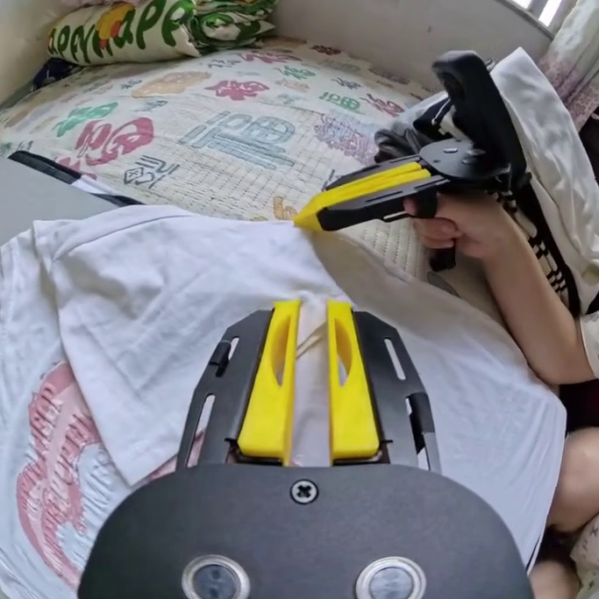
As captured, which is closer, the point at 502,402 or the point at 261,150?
the point at 502,402

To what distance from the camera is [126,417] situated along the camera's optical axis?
0.575 ft

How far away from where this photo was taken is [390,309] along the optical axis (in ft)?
0.90

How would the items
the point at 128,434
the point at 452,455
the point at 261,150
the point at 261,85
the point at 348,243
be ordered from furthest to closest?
1. the point at 261,85
2. the point at 261,150
3. the point at 348,243
4. the point at 452,455
5. the point at 128,434

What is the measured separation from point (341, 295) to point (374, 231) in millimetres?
132

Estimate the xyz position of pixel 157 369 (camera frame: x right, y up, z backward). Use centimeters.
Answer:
(-12.9, -6.3, -19.8)

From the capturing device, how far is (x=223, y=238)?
10.14 inches

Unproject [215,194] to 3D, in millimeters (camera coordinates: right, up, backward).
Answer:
(-118, 145, -315)

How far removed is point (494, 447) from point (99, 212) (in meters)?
0.59

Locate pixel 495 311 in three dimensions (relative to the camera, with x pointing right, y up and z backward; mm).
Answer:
(309, -19, -313)

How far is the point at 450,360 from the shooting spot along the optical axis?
0.26 meters

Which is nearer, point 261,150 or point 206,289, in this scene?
point 206,289

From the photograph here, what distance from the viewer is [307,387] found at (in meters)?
0.21

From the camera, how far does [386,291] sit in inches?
11.20

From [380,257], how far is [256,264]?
16.2 centimetres

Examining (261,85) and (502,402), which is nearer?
(502,402)

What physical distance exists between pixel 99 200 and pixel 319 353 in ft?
1.18

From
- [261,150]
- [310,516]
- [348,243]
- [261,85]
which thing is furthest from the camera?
[261,85]

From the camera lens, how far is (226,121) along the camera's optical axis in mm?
419

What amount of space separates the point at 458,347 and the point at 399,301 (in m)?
0.10

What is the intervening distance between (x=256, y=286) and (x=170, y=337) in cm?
9.6

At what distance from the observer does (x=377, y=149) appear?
45.7 cm

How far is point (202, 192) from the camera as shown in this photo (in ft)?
1.03
